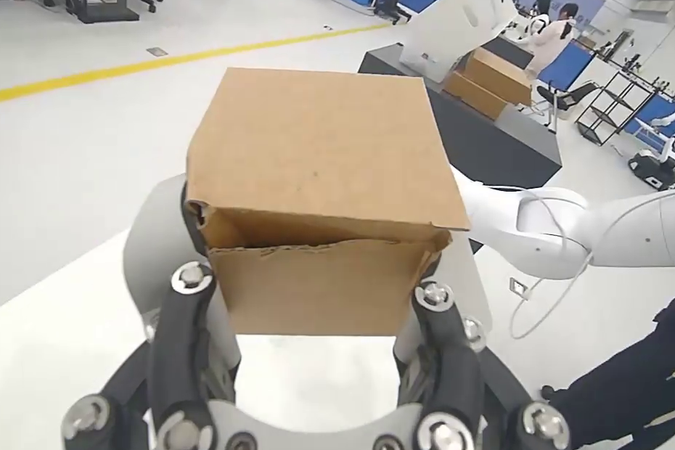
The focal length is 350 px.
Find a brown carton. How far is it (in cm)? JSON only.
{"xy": [485, 69], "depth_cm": 111.8}
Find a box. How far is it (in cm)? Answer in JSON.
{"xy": [324, 197], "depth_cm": 9.5}
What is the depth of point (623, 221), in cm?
40.2
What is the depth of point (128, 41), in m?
2.53
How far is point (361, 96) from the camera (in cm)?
13.0
